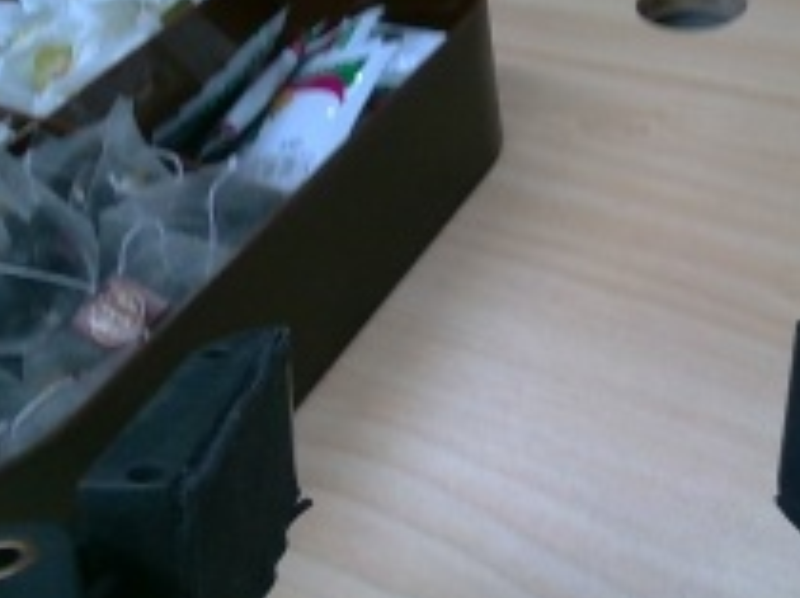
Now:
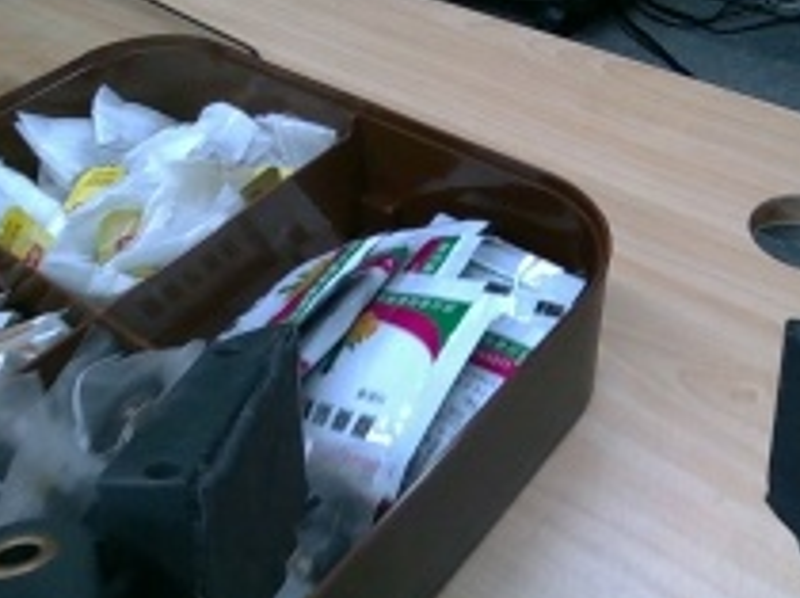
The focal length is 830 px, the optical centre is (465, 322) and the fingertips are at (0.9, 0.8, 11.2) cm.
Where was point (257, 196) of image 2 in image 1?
[174, 18]
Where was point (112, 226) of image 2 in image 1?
[45, 63]
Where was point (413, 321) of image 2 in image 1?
[323, 83]
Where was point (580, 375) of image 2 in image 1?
[480, 116]
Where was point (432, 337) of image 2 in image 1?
[338, 88]
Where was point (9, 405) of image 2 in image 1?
out of view
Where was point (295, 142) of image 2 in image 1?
out of view
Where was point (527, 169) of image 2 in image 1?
out of view
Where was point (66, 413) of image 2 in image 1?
[22, 185]
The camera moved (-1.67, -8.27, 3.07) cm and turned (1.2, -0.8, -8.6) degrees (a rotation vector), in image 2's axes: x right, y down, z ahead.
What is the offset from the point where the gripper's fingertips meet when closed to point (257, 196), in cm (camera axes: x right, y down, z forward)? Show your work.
In image 1: (174, 18)
Lens distortion: small
With the camera's turn undone = (174, 18) rotated by (-1.2, 0.8, 8.6) degrees = (236, 0)
Disparity in y = 0 - 196 = -196 px
Pixels from centre = 0 - 322 = -322 px
Depth = (focal length * move down - pixels from centre * move ahead) / disparity = (830 * (-8.27) - (-322) * 3.07) / (-196) = (-6864.1 - (-988.54)) / (-196) = -5875.56 / (-196) = 30.0 cm
Right of the camera = (x - centre x) * depth / focal length = (257 - 465) * 30.0 / 830 = -7.5 cm
Down from the camera = (y - centre y) * depth / focal length = (196 - 322) * 30.0 / 830 = -4.6 cm
From the fingertips = (right, down, depth) - fingertips = (-7.5, -4.6, 30.0) - (0.9, 0.8, 11.2) = (-8.4, -5.4, 18.8) cm
Between the fingers? no
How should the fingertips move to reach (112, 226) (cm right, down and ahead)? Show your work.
In image 1: (45, 63)
Lens distortion: small
With the camera's turn undone = (45, 63) rotated by (-1.2, 0.8, 8.6) degrees = (104, 25)
Disparity in y = 25 - 226 = -201 px
Pixels from centre = 25 - 322 = -297 px
Depth = (focal length * move down - pixels from centre * move ahead) / disparity = (830 * (-8.27) - (-297) * 3.07) / (-201) = (-6864.1 - (-911.79)) / (-201) = -5952.31 / (-201) = 29.6 cm
Right of the camera = (x - centre x) * depth / focal length = (112 - 465) * 29.6 / 830 = -12.6 cm
Down from the camera = (y - centre y) * depth / focal length = (226 - 322) * 29.6 / 830 = -3.4 cm
From the fingertips = (right, down, depth) - fingertips = (-12.6, -3.4, 29.6) - (0.9, 0.8, 11.2) = (-13.5, -4.2, 18.4) cm
Between the fingers? no
